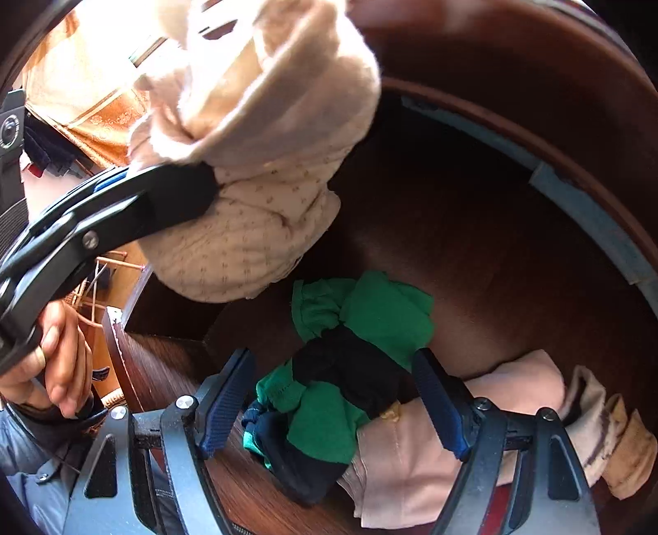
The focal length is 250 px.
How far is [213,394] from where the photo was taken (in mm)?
76

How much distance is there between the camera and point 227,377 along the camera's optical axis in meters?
0.09

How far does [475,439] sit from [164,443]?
0.09m

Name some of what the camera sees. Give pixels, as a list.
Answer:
- pale pink folded garment (411,465)
- open drawer (535,255)

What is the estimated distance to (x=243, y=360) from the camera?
101 mm

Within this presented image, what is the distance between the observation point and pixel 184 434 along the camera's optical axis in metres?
0.05

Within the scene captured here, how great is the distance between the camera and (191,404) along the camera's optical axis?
0.221 feet

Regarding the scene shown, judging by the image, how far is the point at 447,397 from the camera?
0.07m

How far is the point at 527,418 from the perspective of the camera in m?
0.06

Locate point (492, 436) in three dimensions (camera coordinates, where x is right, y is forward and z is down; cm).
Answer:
(4.6, 5.2, 4.4)

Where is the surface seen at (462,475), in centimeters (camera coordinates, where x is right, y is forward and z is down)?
(3.2, 4.3, 4.8)

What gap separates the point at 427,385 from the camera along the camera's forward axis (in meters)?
0.09
